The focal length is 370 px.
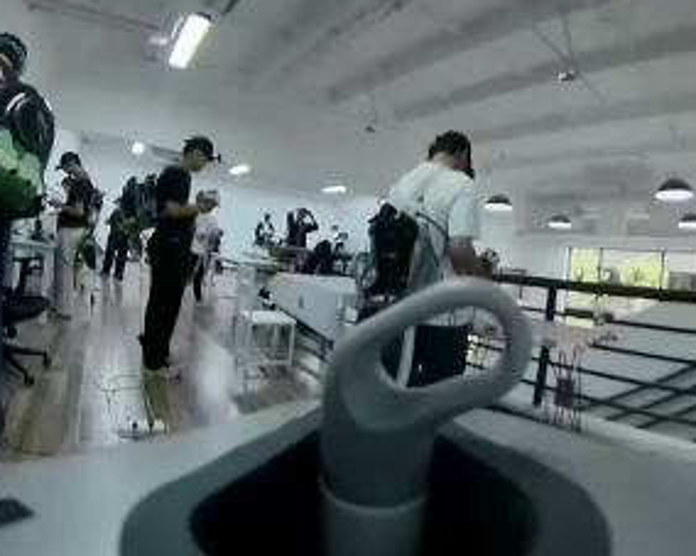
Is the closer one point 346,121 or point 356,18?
point 356,18

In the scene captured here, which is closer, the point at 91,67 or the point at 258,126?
the point at 91,67

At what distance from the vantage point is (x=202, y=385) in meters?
2.60

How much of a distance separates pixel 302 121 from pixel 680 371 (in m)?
5.06

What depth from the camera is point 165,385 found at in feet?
8.06

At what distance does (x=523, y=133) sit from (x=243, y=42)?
159.69 inches

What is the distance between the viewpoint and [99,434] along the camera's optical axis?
1.69 meters

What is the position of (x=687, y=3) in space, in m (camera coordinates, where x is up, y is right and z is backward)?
(2.275, 2.973, -1.895)

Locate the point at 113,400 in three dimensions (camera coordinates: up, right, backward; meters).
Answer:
(-0.769, -1.395, -2.062)

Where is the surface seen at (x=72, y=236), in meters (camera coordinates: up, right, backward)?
(0.312, -2.701, -3.212)

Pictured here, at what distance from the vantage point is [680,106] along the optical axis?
3262 millimetres

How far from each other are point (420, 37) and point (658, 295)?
3.35 metres

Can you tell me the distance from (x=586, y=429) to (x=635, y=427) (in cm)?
33.4

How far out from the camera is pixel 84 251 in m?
3.44

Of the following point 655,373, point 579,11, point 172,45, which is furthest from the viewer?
point 172,45

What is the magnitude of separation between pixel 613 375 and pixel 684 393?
0.46m

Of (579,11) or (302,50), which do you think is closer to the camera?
(579,11)

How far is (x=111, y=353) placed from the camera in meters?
2.77

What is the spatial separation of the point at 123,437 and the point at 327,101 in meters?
4.82

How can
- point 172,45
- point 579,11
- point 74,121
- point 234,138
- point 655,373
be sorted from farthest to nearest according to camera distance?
point 234,138, point 74,121, point 172,45, point 579,11, point 655,373

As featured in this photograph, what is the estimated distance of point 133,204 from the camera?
234.7 centimetres

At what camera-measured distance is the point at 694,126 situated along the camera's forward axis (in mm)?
3564

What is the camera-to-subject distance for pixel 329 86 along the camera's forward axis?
4.92 m
